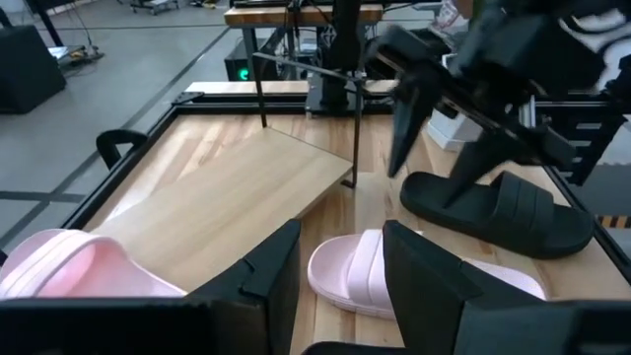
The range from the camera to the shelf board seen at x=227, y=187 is 48.1cm.
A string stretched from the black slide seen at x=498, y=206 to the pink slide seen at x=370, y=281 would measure 20.3cm.
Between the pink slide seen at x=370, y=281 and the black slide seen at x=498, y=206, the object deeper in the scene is the black slide.
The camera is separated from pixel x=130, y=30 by 486.0cm.
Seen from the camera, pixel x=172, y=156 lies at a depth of 62.9cm.
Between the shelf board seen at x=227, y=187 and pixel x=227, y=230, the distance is 9.1cm.
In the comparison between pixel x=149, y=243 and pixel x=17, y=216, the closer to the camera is pixel x=149, y=243.
